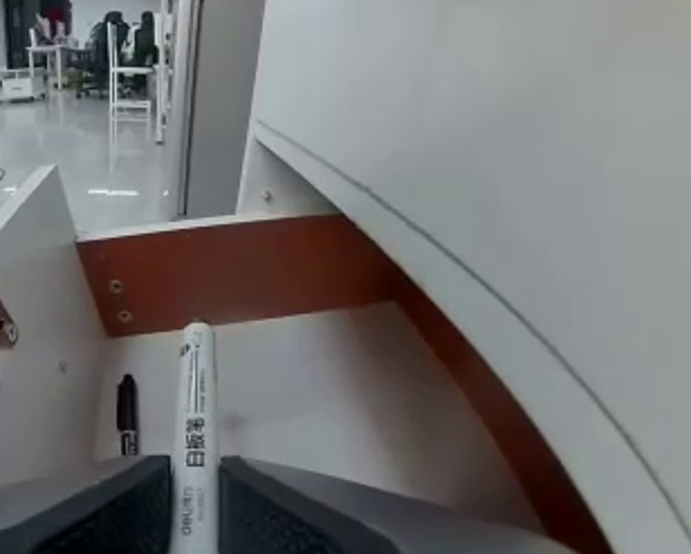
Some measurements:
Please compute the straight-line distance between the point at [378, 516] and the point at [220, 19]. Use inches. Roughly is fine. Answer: Approximately 42 in.
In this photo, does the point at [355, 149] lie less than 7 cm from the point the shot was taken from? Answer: No.
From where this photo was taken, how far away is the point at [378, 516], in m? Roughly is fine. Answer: Approximately 0.07 m.
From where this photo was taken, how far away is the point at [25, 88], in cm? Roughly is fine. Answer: Approximately 211 cm.
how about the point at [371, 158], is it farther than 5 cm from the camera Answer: Yes.
